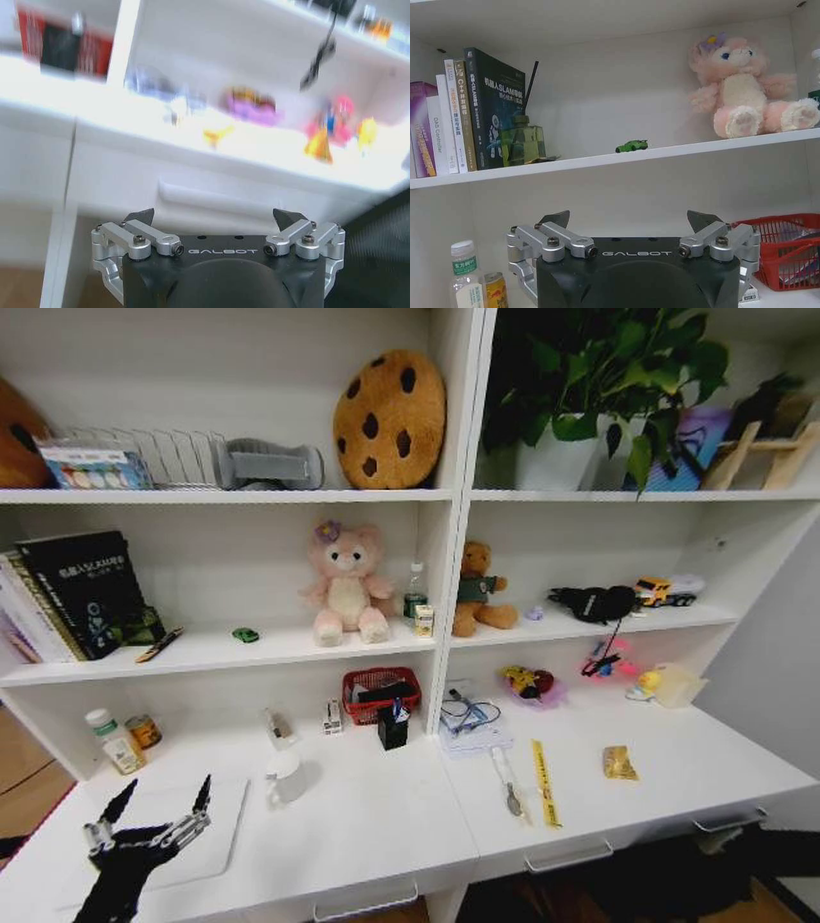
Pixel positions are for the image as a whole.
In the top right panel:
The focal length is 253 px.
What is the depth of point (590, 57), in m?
0.70
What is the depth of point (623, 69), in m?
0.70
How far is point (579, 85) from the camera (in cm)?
70.8
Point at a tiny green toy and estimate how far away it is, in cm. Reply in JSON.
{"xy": [631, 146], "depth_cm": 55.7}
